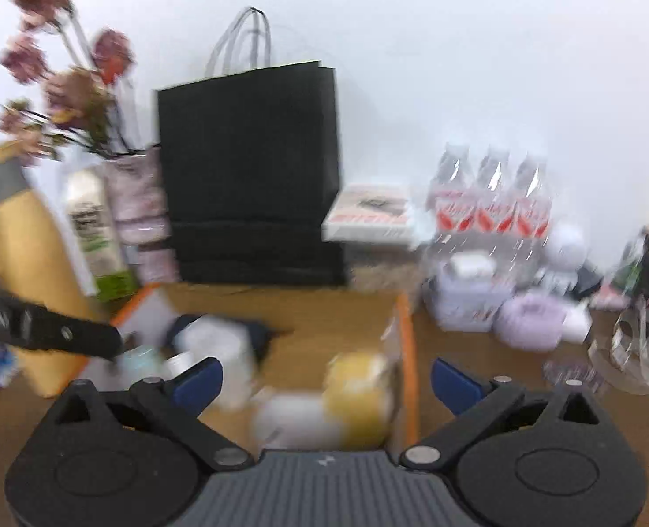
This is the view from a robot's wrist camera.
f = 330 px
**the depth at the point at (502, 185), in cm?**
Roughly 41.3cm.

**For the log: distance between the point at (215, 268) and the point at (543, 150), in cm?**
52.2cm

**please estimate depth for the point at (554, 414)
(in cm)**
The camera is 5.9cm from the point at (554, 414).

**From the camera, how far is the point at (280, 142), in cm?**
I'd estimate 36.4cm.

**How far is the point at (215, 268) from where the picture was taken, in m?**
0.471m.

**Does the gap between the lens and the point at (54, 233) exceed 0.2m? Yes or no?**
Yes.

